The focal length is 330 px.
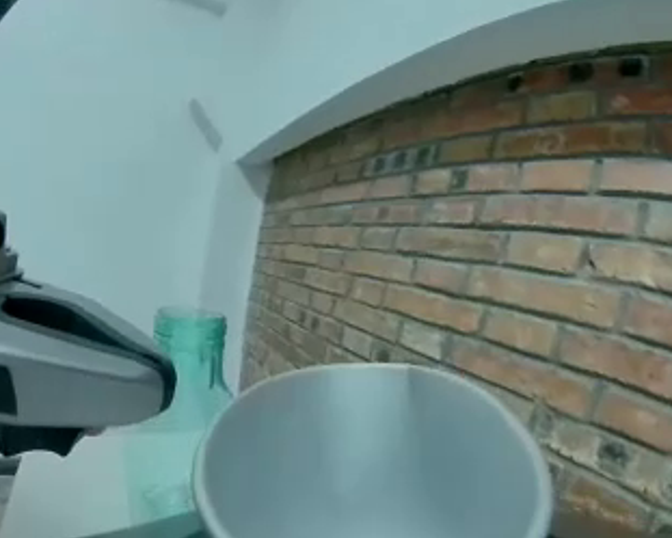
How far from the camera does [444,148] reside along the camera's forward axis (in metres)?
0.60

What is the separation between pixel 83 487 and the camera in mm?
292

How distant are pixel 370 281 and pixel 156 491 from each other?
556 mm

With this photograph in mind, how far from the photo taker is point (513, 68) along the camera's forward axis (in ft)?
1.63

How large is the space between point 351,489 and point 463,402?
0.04 meters

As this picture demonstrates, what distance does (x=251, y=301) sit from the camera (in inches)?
53.06

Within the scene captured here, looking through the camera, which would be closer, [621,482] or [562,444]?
[621,482]

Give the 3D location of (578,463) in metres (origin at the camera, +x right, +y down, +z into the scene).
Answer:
(0.303, 0.230, 0.296)

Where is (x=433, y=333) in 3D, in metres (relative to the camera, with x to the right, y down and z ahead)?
(0.167, 0.109, 0.539)

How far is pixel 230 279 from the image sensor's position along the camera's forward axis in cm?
135.9

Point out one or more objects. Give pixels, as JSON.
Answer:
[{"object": "cup", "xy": [372, 508]}]

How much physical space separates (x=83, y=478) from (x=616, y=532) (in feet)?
2.21

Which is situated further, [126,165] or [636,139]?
[126,165]

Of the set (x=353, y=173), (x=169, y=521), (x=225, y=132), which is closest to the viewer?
(x=169, y=521)

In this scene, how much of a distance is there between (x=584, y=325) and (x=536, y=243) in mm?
134

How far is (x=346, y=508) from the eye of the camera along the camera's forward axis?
0.08 meters

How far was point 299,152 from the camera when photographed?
116.2 cm

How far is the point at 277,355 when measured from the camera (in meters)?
1.05
